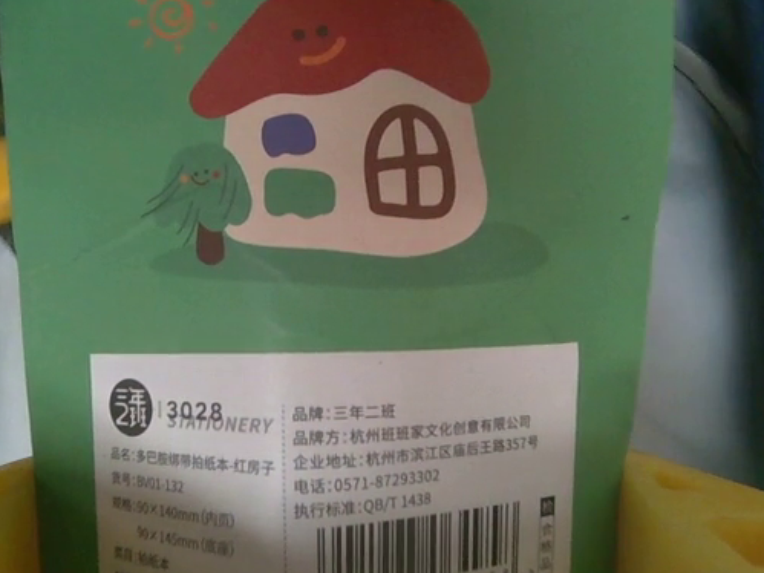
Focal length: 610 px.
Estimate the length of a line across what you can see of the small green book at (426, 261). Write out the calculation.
Real span ≈ 9.3 cm
Opposite edges: (19, 261), (648, 261)
Apparent span = 648 − 19 = 629 px
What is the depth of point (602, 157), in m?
0.089
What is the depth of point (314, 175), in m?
0.082
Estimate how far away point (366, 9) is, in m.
0.082
